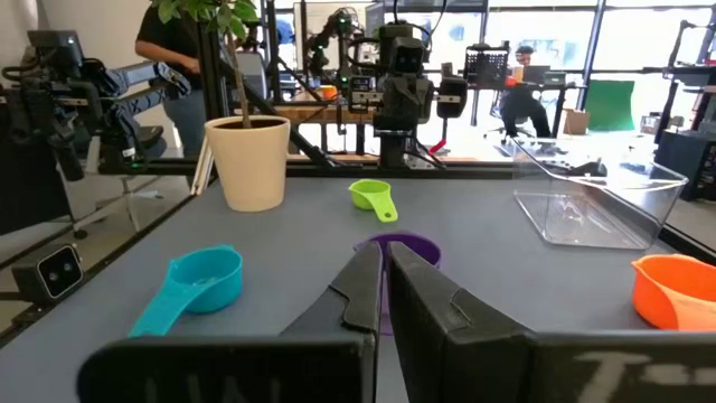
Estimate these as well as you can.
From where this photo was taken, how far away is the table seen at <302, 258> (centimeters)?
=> 44 centimeters.
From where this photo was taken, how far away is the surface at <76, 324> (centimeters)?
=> 34 centimeters.
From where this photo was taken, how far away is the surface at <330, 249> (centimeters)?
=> 46 centimeters.
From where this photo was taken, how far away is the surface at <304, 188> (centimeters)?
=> 66 centimeters.
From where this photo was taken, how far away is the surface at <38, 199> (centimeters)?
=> 233 centimeters.
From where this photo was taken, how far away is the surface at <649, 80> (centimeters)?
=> 353 centimeters.
